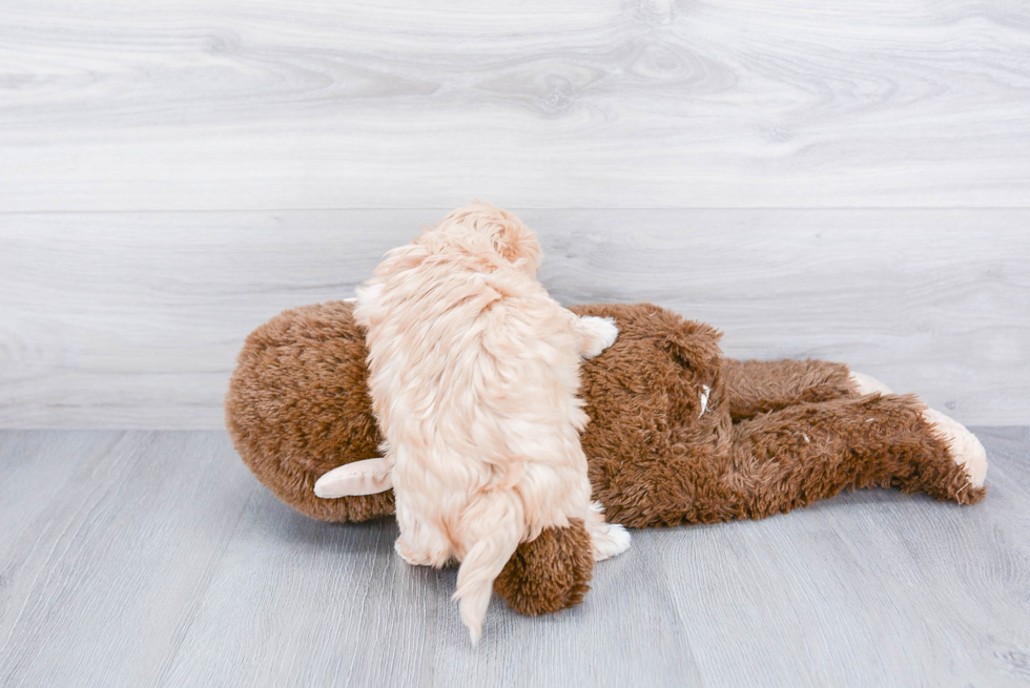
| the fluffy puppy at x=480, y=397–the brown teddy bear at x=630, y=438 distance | 0.164 m |
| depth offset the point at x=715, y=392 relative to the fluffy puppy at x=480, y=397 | 0.146 m |
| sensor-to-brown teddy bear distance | 0.740 m |
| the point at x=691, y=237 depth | 0.858 m |
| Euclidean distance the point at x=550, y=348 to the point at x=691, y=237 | 0.265 m |
